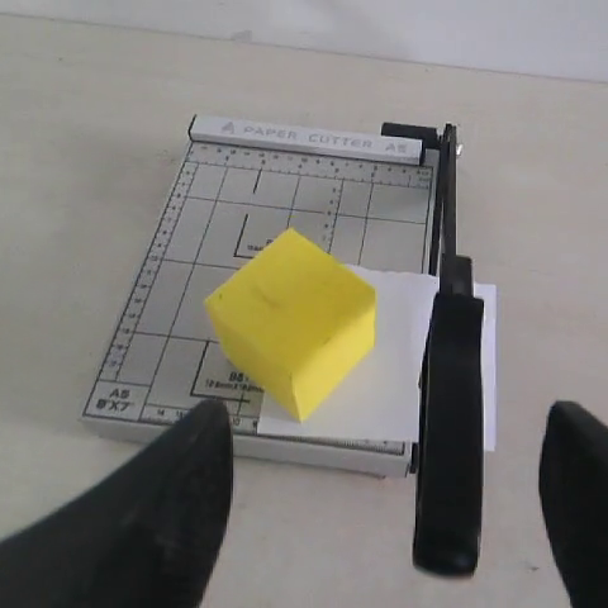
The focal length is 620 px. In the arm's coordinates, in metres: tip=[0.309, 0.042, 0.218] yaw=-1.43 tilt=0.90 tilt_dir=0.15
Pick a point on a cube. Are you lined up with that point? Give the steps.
Cube: pixel (291, 317)
Going straight down, the gripper lands at: (383, 585)
Gap right in the picture ≈ -0.046 m
Gap up in the picture ≈ 0.105 m
Picture right, in the arm's axes = (cos(yaw), sin(yaw)) = (cos(-1.43), sin(-1.43)) = (0.140, -0.990)
Picture up, in the arm's axes = (-sin(yaw), cos(yaw)) = (0.990, 0.140)
Move = gap right · picture right + gap up · picture up = -0.046 · (0.140, -0.990) + 0.105 · (0.990, 0.140) = (0.098, 0.060) m
Goal = tip + move = (0.309, 0.042) + (0.098, 0.060) = (0.407, 0.102) m
Length of the move = √(0.098² + 0.060²) = 0.115 m
Lined up (within 0.02 m)? 0.115 ≥ 0.02, so no
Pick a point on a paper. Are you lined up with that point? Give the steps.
Paper: pixel (374, 405)
Going straight down, the gripper lands at: (383, 585)
Gap right in the picture ≈ -0.006 m
Gap up in the picture ≈ 0.082 m
Picture right, in the arm's axes = (cos(yaw), sin(yaw)) = (cos(-1.43), sin(-1.43)) = (0.140, -0.990)
Picture up, in the arm's axes = (-sin(yaw), cos(yaw)) = (0.990, 0.140)
Move = gap right · picture right + gap up · picture up = -0.006 · (0.140, -0.990) + 0.082 · (0.990, 0.140) = (0.080, 0.017) m
Goal = tip + move = (0.309, 0.042) + (0.080, 0.017) = (0.389, 0.059) m
Length of the move = √(0.080² + 0.017²) = 0.082 m
Lined up (within 0.02 m)? 0.082 ≥ 0.02, so no
